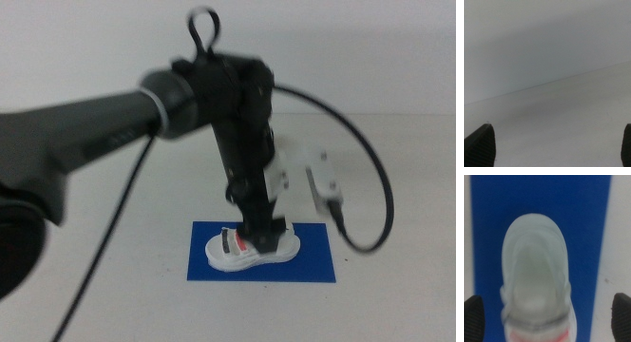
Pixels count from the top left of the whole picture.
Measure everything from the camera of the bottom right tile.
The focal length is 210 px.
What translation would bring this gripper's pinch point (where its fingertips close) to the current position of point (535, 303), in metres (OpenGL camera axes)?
(-0.010, -0.005, -0.041)

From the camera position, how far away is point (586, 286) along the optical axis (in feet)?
0.57

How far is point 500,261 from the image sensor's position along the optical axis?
168 mm

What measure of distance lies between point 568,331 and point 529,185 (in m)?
0.12

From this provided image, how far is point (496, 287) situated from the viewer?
6.86 inches

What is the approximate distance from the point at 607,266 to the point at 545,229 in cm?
5.9

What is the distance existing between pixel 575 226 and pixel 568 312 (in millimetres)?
68

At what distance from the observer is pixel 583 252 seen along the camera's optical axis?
0.547 ft

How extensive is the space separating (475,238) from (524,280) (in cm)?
5.1

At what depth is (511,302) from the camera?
6.42 inches

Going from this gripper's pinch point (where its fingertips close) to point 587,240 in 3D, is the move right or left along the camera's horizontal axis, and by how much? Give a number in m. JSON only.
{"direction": "right", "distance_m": 0.030}

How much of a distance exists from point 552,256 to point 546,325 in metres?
0.05

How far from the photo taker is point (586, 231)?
0.535 feet

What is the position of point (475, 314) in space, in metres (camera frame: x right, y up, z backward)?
(-0.037, -0.029, -0.106)

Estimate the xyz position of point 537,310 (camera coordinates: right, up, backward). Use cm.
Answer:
(-0.8, -4.0, -16.1)

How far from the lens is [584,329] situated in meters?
0.18

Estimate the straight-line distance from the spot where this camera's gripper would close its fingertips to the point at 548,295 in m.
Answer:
0.04

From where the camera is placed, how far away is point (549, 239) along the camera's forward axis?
0.514 feet

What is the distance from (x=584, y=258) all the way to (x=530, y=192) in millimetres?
66

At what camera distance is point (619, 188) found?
15.7cm

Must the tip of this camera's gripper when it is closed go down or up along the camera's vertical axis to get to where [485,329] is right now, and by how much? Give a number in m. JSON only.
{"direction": "down", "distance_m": 0.033}

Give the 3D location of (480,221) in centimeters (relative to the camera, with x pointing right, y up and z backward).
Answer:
(-5.2, 2.9, -16.1)
